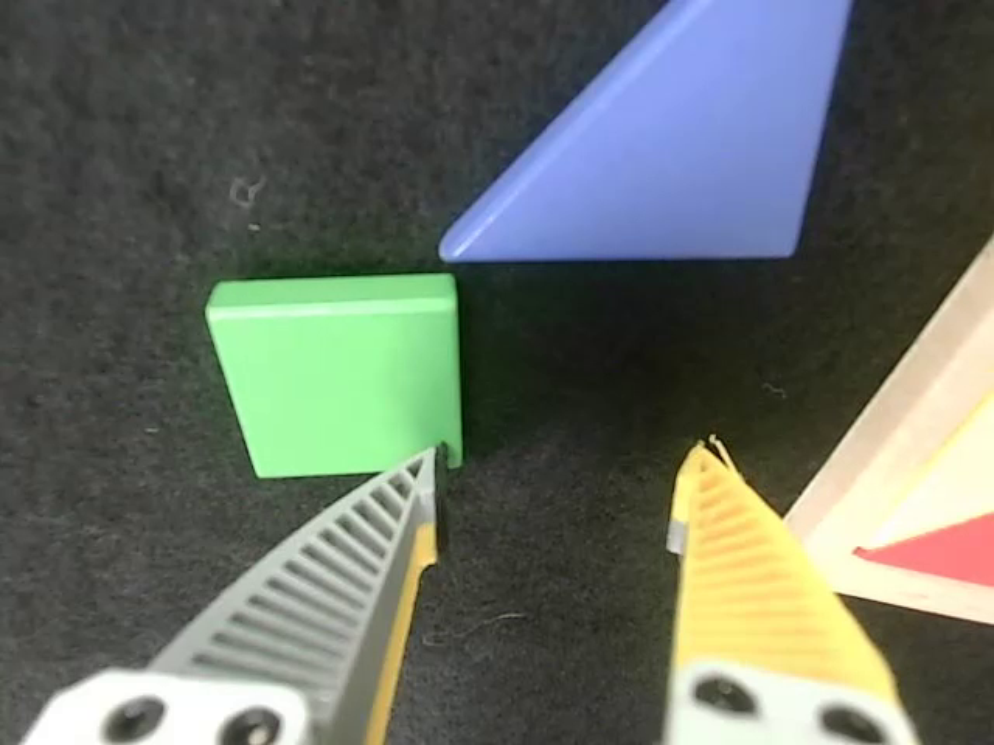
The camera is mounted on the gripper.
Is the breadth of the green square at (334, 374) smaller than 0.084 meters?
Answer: Yep.
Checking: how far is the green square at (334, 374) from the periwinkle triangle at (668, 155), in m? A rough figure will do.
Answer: 0.06 meters.
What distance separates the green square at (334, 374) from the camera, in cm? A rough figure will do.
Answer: 11 centimeters.
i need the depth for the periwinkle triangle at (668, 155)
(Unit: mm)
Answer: 88 millimeters.
